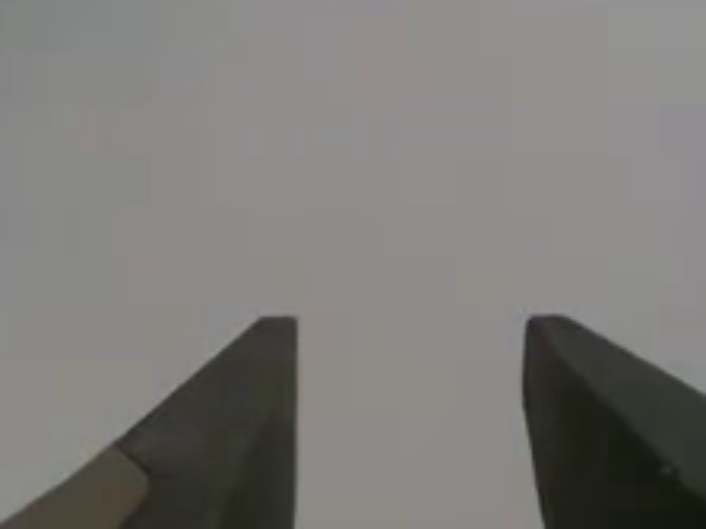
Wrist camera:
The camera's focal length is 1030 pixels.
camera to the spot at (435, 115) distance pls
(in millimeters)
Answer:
288 millimeters
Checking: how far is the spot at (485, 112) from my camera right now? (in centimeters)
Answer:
28.7 centimeters
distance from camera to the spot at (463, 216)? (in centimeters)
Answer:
27.0 centimeters
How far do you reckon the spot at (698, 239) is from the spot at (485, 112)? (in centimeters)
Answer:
6.6 centimeters
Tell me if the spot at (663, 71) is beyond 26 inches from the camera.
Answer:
no
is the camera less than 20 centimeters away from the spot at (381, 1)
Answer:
no
